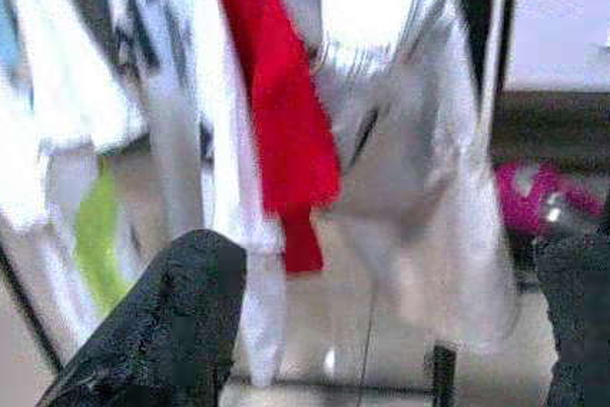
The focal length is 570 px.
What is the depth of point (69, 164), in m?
0.572
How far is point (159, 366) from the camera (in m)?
0.065
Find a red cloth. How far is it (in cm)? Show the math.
Location: (299, 164)
Opposite edges: (251, 105), (314, 91)
Apparent size = sqrt((314 - 251)^2 + (105 - 91)^2) = 65 px
Actual size ≈ 5.5 cm
Distance from the camera = focal length * actual size / apparent size = 570 * 5.5 / 65 = 48.2 cm
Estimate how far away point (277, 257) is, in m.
0.636
